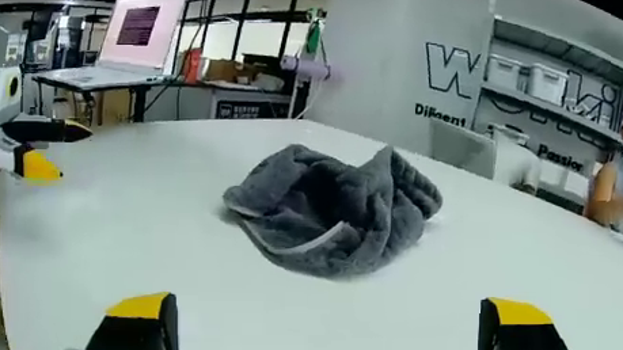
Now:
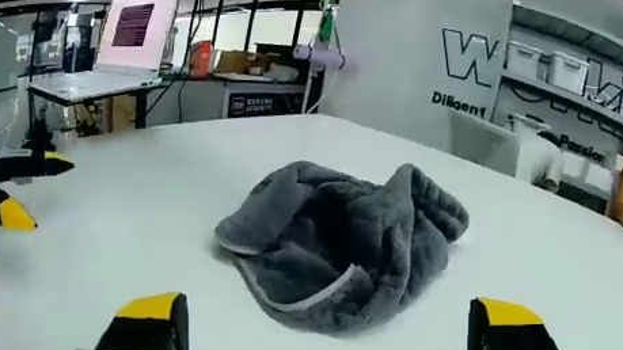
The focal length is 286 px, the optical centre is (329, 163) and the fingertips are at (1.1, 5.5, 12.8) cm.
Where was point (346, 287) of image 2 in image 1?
[337, 236]
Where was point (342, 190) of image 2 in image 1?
[332, 167]
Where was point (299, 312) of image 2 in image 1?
[298, 255]
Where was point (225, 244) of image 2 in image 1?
[234, 206]
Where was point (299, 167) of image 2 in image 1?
[295, 149]
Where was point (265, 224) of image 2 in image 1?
[267, 192]
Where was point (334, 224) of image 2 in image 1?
[325, 196]
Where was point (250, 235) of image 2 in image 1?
[254, 200]
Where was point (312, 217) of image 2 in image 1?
[305, 192]
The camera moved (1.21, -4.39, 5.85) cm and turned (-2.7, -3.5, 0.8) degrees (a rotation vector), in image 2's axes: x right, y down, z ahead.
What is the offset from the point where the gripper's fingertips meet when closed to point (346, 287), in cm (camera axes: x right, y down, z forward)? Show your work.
Same point in image 1: (337, 236)
Lens distortion: too large to triangulate
Estimated depth ≈ 22.8 cm
Right of the camera ≈ 1.4 cm
Down from the camera ≈ 10.6 cm
Offset = (right, down, depth) − fingertips = (1.4, 10.6, 22.8) − (1.1, 5.5, 12.8) = (0.3, 5.1, 10.0) cm
If I closed now, would that point be between the fingertips? no
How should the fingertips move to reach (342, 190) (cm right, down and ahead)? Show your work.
Same point in image 1: (332, 167)
Lens distortion: small
With the camera's turn undone = (332, 167) rotated by (2.7, 3.5, -0.8) degrees = (349, 153)
Parallax in y = 153 − 190 = -37 px
Pixels from centre = 153 − 163 = -10 px
Depth = (focal length × move down − pixels from centre × move ahead) ÷ parallax = (286 × (-4.39) − (-10) × 5.85) ÷ (-37) = (-1255.54 − (-58.5)) ÷ (-37) = -1197.04 ÷ (-37) = 32.4 cm
Right of the camera = (x − centre x) × depth ÷ focal length = (342 − 329) × 32.4 ÷ 286 = 1.5 cm
Down from the camera = (y − centre y) × depth ÷ focal length = (190 − 163) × 32.4 ÷ 286 = 3.1 cm
Offset = (right, down, depth) − fingertips = (1.5, 3.1, 32.4) − (1.1, 5.5, 12.8) = (0.4, -2.4, 19.6) cm
If I closed now, would that point be between the fingertips? no
